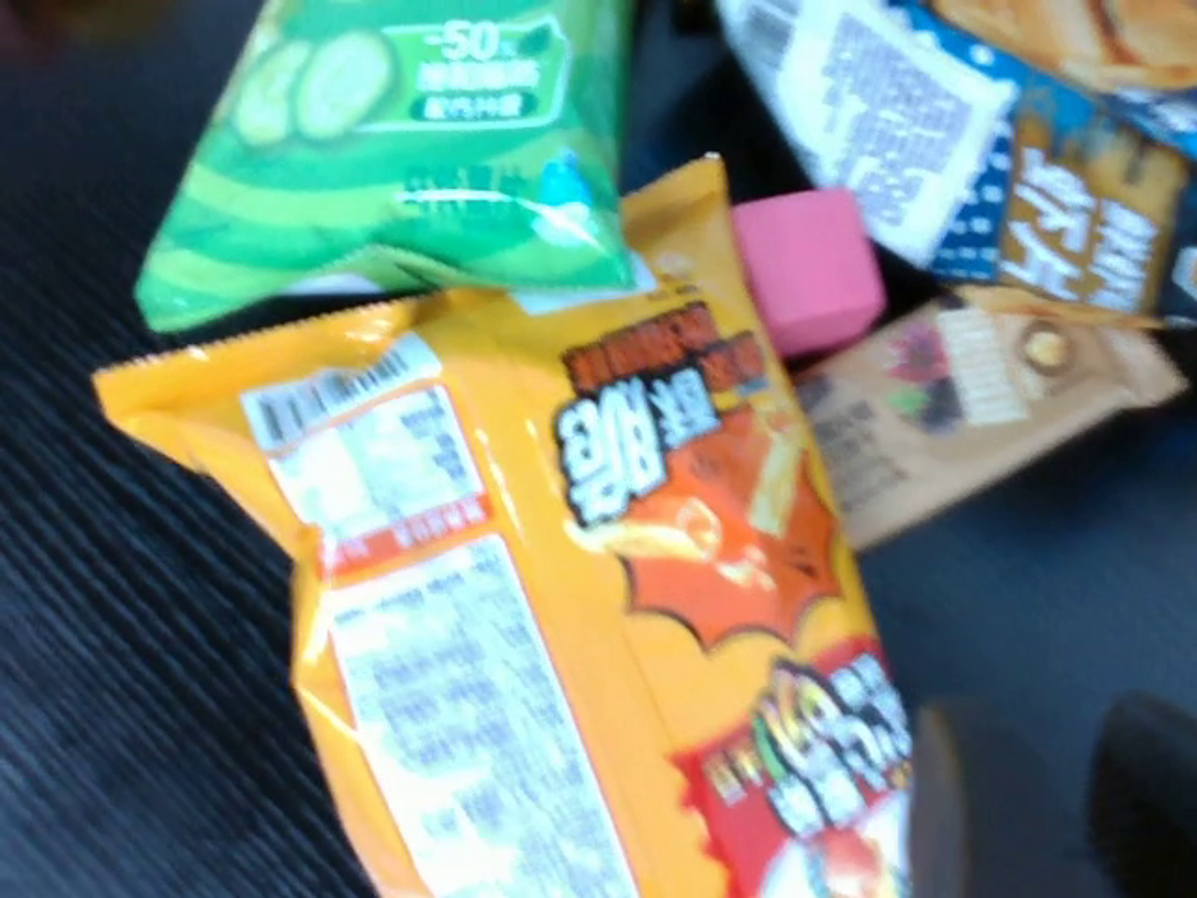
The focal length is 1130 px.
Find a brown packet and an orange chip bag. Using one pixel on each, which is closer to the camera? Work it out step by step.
Brown packet: pixel (958, 393), depth: about 33.5 cm
Orange chip bag: pixel (588, 665), depth: about 25.3 cm
Compare the depths: 25.3 < 33.5
Closer: orange chip bag
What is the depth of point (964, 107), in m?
0.29
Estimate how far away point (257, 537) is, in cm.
32.7
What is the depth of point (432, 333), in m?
0.28
